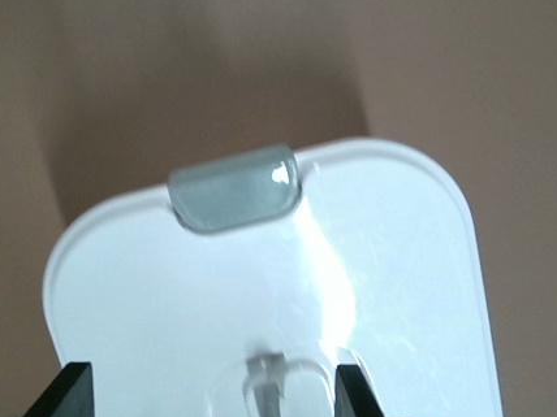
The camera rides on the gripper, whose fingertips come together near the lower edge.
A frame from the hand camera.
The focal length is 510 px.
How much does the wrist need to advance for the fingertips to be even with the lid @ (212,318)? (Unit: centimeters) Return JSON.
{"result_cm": 10.5}
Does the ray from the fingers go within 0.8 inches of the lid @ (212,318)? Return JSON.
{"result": true}
